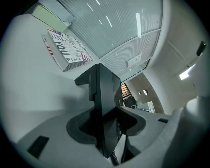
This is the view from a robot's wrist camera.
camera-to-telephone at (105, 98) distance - 100 millimetres
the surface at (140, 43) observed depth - 746 millimetres
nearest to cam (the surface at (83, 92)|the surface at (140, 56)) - The surface at (83, 92)
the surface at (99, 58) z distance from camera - 791 millimetres
